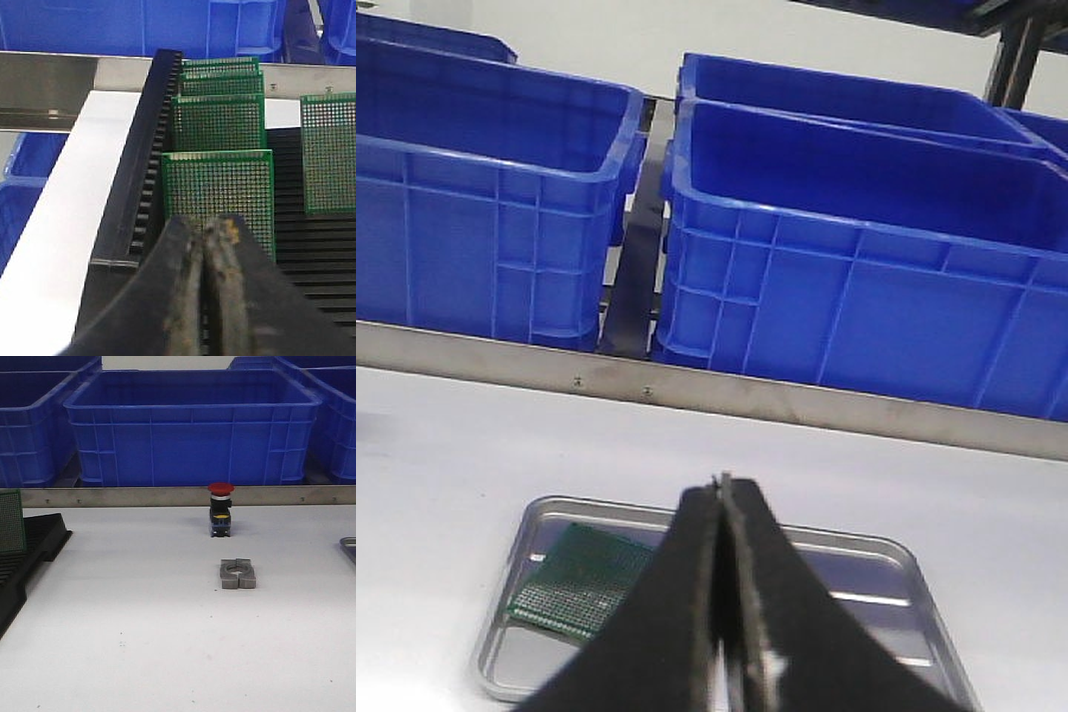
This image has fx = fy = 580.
the black rack at (x=355, y=269) depth value: 12.9in
point (x=165, y=291) depth value: 3.6in
point (x=112, y=354) depth value: 2.9in
point (x=40, y=301) depth value: 13.7in
point (x=148, y=303) depth value: 3.5in
point (x=176, y=322) depth value: 3.2in
depth reading for point (x=57, y=260): 14.9in
